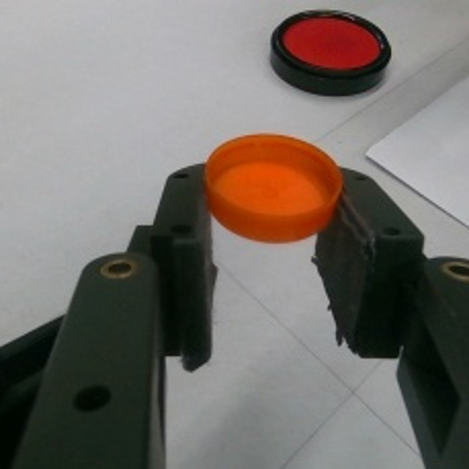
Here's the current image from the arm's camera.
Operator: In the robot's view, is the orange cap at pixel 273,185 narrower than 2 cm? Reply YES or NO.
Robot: NO
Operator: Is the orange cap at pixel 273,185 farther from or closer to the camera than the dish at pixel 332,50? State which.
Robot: closer
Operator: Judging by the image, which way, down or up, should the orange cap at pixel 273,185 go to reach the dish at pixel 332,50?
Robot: up
